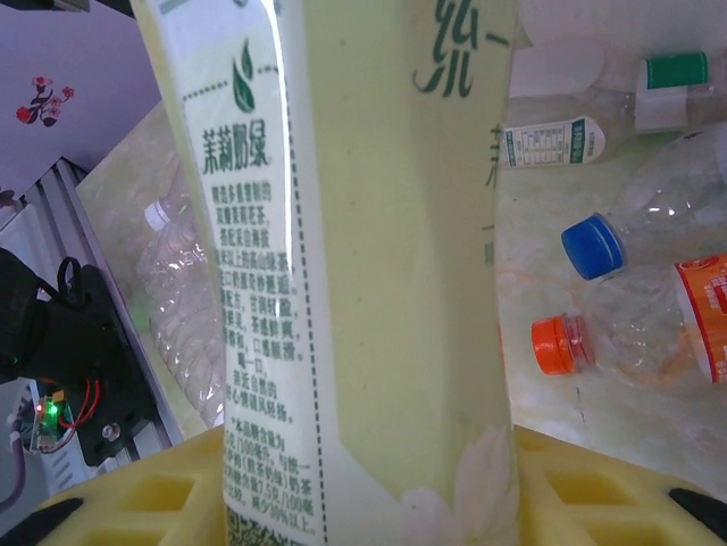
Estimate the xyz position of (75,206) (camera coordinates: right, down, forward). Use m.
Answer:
(-0.344, -0.079, 0.518)

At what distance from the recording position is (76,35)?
50.5 cm

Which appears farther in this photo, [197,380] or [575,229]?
[197,380]

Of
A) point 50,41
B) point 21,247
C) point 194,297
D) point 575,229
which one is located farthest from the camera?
point 21,247

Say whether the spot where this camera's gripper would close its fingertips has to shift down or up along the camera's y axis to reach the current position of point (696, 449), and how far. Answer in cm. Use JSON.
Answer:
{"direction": "down", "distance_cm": 4.8}

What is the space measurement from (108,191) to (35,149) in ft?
0.484

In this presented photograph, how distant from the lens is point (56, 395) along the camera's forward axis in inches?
15.12

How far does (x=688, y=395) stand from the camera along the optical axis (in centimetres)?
21.9

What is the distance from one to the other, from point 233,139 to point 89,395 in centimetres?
40.5

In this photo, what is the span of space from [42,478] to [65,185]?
0.346 meters

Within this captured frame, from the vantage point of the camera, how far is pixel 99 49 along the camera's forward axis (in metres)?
0.525

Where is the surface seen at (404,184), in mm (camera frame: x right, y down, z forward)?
(4, -10, 52)

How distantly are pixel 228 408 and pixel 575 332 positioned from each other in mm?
205

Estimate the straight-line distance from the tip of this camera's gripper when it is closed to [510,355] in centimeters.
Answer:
18.8

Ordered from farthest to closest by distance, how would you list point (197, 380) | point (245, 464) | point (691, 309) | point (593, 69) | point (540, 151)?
point (197, 380) > point (593, 69) > point (540, 151) > point (691, 309) > point (245, 464)

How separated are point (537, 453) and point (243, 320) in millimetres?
54

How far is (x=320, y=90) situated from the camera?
0.049 metres

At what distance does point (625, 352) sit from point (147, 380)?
35.2 centimetres

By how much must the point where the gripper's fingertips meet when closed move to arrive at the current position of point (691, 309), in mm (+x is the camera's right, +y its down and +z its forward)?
(136, -21, 93)

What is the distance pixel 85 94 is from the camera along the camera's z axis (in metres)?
0.546

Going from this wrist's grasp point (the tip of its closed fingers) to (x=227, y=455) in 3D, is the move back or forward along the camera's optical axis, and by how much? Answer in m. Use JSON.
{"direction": "back", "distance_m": 0.028}

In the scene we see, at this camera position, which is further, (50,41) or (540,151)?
(50,41)

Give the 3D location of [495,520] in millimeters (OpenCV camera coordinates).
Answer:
(18, 34, 60)

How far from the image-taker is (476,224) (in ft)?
0.189

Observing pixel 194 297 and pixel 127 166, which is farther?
pixel 127 166

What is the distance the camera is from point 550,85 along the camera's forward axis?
0.316m

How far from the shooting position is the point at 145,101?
59.0 centimetres
